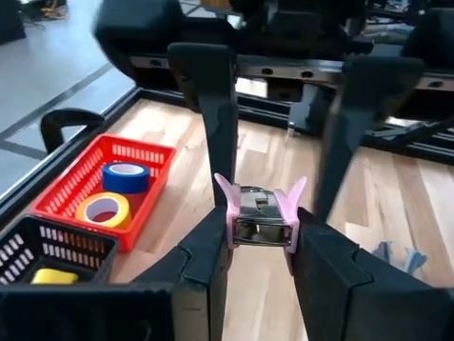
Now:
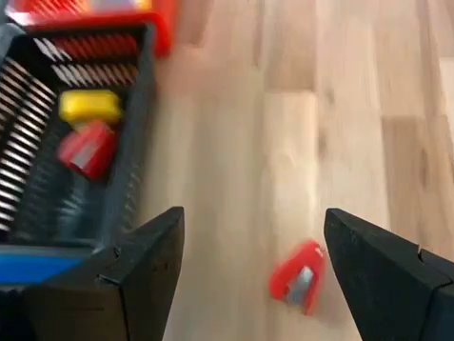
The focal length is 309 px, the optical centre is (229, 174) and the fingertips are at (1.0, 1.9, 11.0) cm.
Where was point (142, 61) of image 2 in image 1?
[108, 256]
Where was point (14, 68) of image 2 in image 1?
[16, 240]
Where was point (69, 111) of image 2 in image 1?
[37, 282]
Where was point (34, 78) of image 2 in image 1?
[26, 248]
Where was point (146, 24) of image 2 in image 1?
[115, 240]
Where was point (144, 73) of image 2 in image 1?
[107, 261]
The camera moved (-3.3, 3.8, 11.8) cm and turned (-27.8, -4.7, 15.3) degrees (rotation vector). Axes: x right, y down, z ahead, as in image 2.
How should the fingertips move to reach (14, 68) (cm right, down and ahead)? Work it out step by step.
Same point in image 1: (16, 240)
Lens distortion: small
Without the rotation = (16, 240) rotated by (27.8, 4.7, -15.3) degrees = (59, 137)
Shift in y = 137 - 68 = 69 px
Pixels from centre = 137 - 174 = -37 px
Depth = (focal length · move down - pixels from centre · move ahead) / shift = (309 · 3.8 - (-37) · 11.8) / 69 = (1174.2 - (-436.6)) / 69 = 1610.8 / 69 = 23.3 cm
Right of the camera ≈ -16.4 cm
Down from the camera ≈ -8.2 cm
From the fingertips = (right, down, depth) - fingertips = (-16.4, -8.2, 23.3) - (1.0, 1.9, 11.0) = (-17.4, -10.1, 12.3) cm
Would the fingertips close on that exact spot? no
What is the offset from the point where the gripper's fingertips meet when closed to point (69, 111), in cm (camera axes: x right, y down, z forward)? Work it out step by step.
Same point in image 1: (37, 282)
Lens distortion: small
Without the rotation = (37, 282) rotated by (27.8, 4.7, -15.3) degrees = (95, 166)
Shift in y = 166 - 111 = 55 px
Pixels from centre = 166 - 174 = -8 px
Depth = (focal length · move down - pixels from centre · move ahead) / shift = (309 · 3.8 - (-8) · 11.8) / 55 = (1174.2 - (-94.4)) / 55 = 1268.6 / 55 = 23.1 cm
Right of the camera = (x - centre x) · depth / focal length = (69 - 229) · 23.1 / 309 = -12.0 cm
Down from the camera = (y - centre y) · depth / focal length = (111 - 174) · 23.1 / 309 = -4.7 cm
From the fingertips = (right, down, depth) - fingertips = (-12.0, -4.7, 23.1) - (1.0, 1.9, 11.0) = (-13.0, -6.6, 12.1) cm
Would the fingertips close on that exact spot? no
